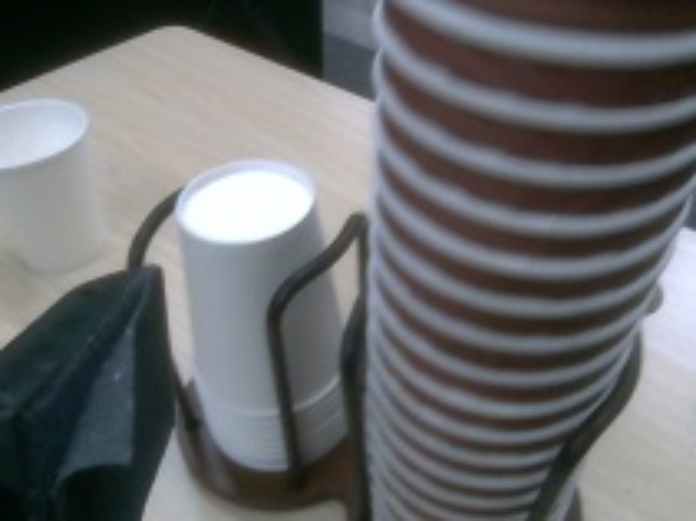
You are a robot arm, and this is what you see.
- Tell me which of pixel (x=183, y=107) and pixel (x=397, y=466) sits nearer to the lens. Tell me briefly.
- Going with pixel (x=397, y=466).
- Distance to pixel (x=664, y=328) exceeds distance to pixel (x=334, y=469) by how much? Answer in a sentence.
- It's 7.7 centimeters farther away.
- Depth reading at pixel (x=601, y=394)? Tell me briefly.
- Depth: 21.6 centimeters.
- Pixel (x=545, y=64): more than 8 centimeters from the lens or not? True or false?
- true
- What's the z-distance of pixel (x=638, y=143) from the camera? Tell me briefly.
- Around 14.5 centimeters.
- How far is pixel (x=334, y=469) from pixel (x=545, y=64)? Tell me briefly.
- Around 25.1 centimeters.
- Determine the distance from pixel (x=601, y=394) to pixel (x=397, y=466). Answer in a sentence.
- It's about 7.6 centimeters.
